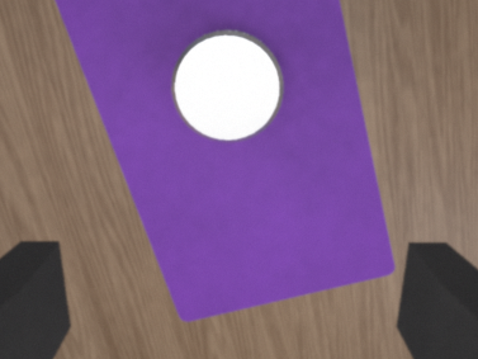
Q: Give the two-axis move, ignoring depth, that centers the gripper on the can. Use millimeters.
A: 6 millimetres left and 13 millimetres up, then it's aligned.
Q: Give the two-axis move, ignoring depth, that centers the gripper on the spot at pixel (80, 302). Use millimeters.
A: 154 millimetres left and 205 millimetres down, then it's aligned.
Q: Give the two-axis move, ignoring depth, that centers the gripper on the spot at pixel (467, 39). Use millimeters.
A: 185 millimetres right and 45 millimetres up, then it's aligned.
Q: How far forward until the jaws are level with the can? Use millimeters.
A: Around 223 millimetres to go.
